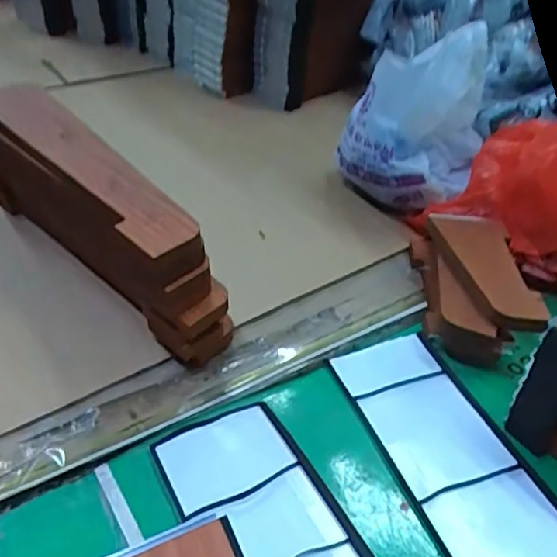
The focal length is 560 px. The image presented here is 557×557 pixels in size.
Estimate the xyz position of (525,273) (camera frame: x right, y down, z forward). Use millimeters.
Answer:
(264, -5, 603)

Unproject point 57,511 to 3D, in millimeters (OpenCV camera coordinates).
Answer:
(-149, 157, 381)

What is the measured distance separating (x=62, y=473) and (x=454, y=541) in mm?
272

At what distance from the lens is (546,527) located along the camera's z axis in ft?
1.26

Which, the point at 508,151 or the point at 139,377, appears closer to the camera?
the point at 139,377

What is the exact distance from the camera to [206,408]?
1.489 ft

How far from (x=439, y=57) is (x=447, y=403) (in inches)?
14.20

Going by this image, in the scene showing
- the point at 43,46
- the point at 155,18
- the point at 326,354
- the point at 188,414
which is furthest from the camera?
the point at 155,18

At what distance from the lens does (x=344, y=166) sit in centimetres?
72.3

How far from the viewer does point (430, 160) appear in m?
0.64

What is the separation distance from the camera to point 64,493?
39.1cm

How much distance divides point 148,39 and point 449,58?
0.74 m

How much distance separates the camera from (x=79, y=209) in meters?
0.56

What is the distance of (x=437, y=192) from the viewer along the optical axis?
637 millimetres

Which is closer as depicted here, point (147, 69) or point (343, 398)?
point (343, 398)

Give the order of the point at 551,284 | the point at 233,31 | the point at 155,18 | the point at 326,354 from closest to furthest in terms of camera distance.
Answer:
the point at 326,354 < the point at 551,284 < the point at 233,31 < the point at 155,18

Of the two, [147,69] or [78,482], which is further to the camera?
[147,69]

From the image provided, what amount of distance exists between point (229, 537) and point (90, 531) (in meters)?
0.12

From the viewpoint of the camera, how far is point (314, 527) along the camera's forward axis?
372 millimetres

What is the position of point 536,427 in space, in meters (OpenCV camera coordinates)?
(0.198, 0.114, 0.433)

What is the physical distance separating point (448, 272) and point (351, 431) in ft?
0.63

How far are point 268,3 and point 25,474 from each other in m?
0.80

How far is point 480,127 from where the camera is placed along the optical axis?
729mm
